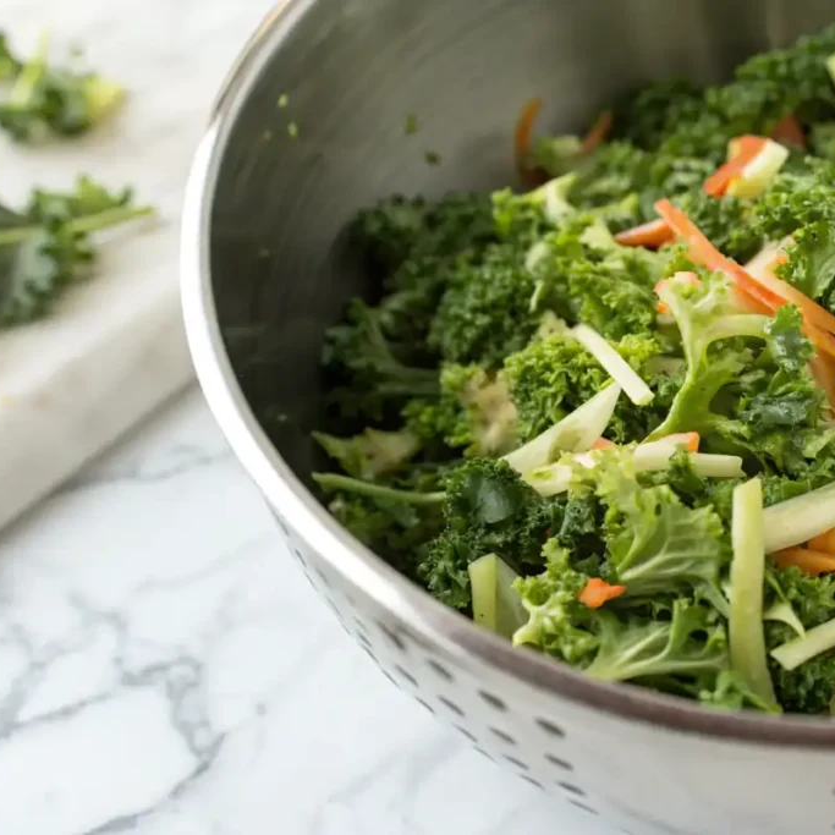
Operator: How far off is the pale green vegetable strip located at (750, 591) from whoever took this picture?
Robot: I'd say 361 millimetres.
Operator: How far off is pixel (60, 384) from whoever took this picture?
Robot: I'd say 480 millimetres.
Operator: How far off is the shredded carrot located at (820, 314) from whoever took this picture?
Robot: I'd say 391 millimetres.
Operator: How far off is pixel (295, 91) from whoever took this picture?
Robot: I'd say 442 millimetres.
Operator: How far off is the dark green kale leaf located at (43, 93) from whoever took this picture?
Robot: I'd say 543 millimetres.
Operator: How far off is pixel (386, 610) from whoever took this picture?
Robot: I'd say 335 millimetres.
